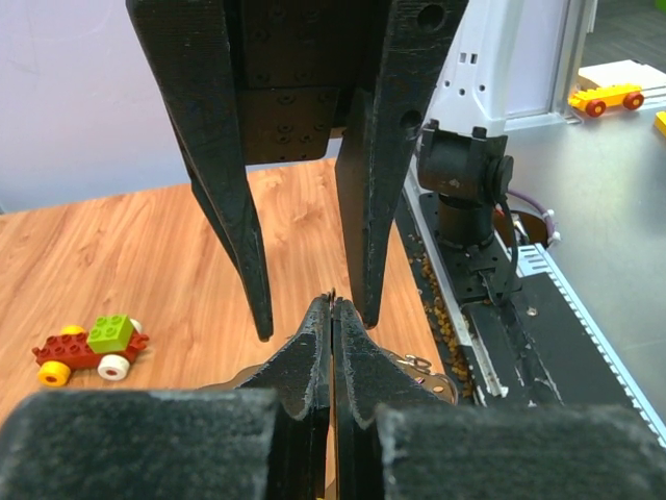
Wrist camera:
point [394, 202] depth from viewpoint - 157 millimeters
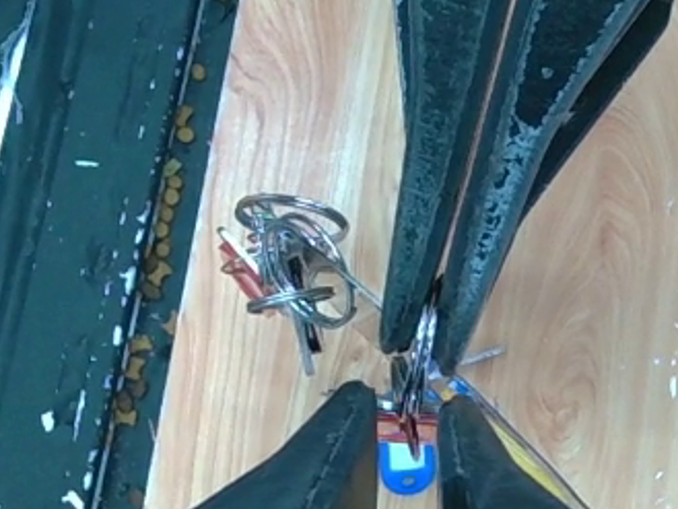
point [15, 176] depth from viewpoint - 375 millimeters
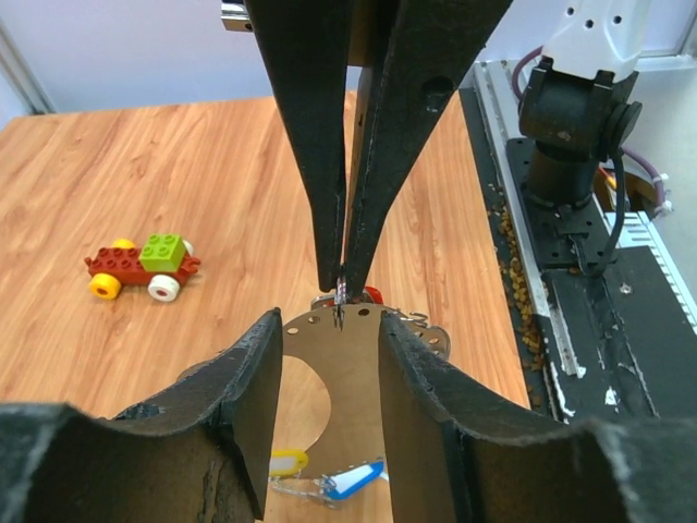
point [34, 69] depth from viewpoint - 752 millimeters
